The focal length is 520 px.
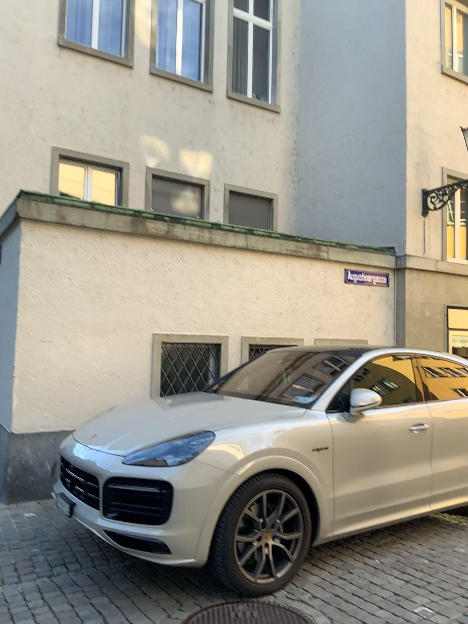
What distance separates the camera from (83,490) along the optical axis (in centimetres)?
349

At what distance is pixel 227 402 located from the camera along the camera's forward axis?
3.98 metres

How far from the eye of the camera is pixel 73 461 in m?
3.60

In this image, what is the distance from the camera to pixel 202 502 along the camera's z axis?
308 cm

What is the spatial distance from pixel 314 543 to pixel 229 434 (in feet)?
3.34

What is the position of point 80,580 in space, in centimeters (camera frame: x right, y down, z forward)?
(-104, 188, 354)

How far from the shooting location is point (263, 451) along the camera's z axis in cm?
335

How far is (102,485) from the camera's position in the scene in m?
3.26

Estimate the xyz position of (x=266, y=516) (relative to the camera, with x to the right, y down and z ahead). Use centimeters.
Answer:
(21, 138, 338)

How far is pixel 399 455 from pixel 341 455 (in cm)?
62

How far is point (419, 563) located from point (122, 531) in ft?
7.11

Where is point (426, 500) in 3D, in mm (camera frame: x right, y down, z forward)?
(1560, 1568, 4180)

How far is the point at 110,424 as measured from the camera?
3891 millimetres

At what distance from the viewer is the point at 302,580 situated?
11.4ft

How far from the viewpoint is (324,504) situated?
3.63 m
